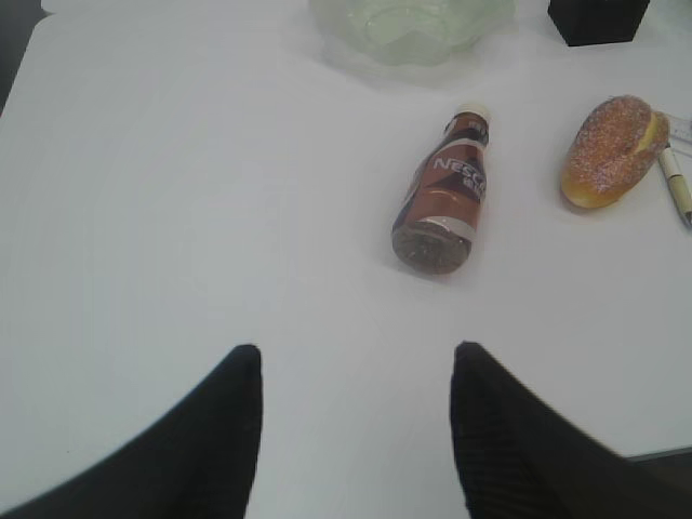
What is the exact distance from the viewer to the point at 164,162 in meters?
0.484

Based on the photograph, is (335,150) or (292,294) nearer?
(292,294)

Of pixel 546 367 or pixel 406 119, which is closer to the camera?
pixel 546 367

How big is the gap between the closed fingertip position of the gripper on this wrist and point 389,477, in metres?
0.230

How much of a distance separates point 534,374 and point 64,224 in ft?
1.259

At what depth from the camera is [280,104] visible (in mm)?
529

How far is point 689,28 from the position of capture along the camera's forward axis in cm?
58.9

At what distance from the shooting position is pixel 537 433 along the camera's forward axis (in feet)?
0.267

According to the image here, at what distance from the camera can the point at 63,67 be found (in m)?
0.572

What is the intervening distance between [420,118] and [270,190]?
16.4 centimetres

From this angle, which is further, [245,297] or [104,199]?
[104,199]

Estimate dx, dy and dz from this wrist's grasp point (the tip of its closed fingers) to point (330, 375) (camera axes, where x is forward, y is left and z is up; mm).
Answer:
(240, 14, -59)

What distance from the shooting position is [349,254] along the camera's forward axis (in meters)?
0.419

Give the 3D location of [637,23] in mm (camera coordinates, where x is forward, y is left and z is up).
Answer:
(561, -303, 229)

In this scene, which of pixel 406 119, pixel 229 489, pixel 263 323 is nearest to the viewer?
pixel 229 489

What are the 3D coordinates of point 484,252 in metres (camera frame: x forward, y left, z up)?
(0.417, -0.108, -0.008)

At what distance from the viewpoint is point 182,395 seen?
0.355 metres

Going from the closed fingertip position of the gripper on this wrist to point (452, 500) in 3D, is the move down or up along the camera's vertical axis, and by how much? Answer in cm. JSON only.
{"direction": "down", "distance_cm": 11.9}

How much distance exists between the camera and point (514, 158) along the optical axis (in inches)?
18.82

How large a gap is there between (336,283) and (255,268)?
6.5 cm

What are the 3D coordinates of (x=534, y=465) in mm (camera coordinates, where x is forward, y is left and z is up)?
(73, -25, -30)

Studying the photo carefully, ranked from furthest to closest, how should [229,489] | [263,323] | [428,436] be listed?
[263,323] > [428,436] > [229,489]

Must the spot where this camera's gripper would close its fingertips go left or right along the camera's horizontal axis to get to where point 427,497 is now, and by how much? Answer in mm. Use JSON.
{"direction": "right", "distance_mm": 45}

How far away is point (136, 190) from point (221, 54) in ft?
0.664

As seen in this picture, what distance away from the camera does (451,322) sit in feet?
1.253

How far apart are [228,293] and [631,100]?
0.352 m

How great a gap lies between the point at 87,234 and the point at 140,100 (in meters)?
0.169
